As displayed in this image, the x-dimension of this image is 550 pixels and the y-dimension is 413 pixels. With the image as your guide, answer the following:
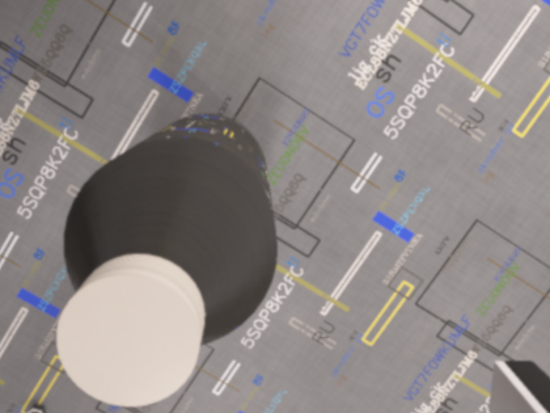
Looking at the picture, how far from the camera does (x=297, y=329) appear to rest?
0.33 meters

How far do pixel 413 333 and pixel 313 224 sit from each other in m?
0.09

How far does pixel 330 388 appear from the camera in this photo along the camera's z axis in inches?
13.56

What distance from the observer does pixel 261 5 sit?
0.944ft

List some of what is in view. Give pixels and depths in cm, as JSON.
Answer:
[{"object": "bottle", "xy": [182, 223], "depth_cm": 14.2}]

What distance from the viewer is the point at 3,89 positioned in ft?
0.96

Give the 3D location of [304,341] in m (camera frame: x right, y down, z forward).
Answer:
(0.018, 0.083, 0.336)

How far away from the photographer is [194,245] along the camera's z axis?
0.457 ft

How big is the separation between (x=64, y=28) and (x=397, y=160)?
20.0cm

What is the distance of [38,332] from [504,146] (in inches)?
11.73

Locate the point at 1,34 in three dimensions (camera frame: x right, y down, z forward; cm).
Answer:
(-14.9, -9.3, 28.6)

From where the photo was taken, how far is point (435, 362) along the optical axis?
0.34m

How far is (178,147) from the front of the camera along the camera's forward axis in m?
0.17

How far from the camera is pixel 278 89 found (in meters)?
0.30
